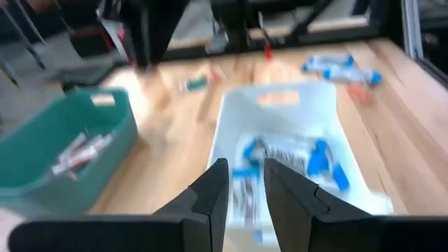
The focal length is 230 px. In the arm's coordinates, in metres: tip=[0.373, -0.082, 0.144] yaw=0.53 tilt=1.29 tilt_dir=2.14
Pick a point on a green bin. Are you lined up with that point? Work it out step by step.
Green bin: pixel (35, 195)
Spot straight below the gripper: below the picture
Offset right in the picture ≈ -0.221 m
Offset up in the picture ≈ 0.069 m
Picture right, in the arm's axes = (cos(yaw), sin(yaw)) = (cos(0.53), sin(0.53)) = (0.863, 0.506)
Picture up, in the arm's axes = (-sin(yaw), cos(yaw)) = (-0.506, 0.863)
Move = offset right × picture right + offset up × picture up = -0.221 × (0.863, 0.506) + 0.069 × (-0.506, 0.863) = (-0.226, -0.052) m
Goal = tip + move = (0.373, -0.082) + (-0.226, -0.052) = (0.147, -0.134) m
Distance to move = √((-0.226)² + (-0.052)²) = 0.232 m
Lined up (within 0.02 m)? 0.232 ≥ 0.02, so no
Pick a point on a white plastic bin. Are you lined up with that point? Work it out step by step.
White plastic bin: pixel (305, 117)
Spot straight below the gripper: below the picture
Offset right in the picture ≈ 0.086 m
Offset up in the picture ≈ 0.185 m
Picture right, in the arm's axes = (cos(yaw), sin(yaw)) = (cos(0.53), sin(0.53)) = (0.863, 0.506)
Picture up, in the arm's axes = (-sin(yaw), cos(yaw)) = (-0.506, 0.863)
Move = offset right × picture right + offset up × picture up = 0.086 × (0.863, 0.506) + 0.185 × (-0.506, 0.863) = (-0.019, 0.203) m
Goal = tip + move = (0.373, -0.082) + (-0.019, 0.203) = (0.354, 0.121) m
Distance to move = √((-0.019)² + 0.203²) = 0.204 m
Lined up (within 0.02 m)? 0.204 ≥ 0.02, so no
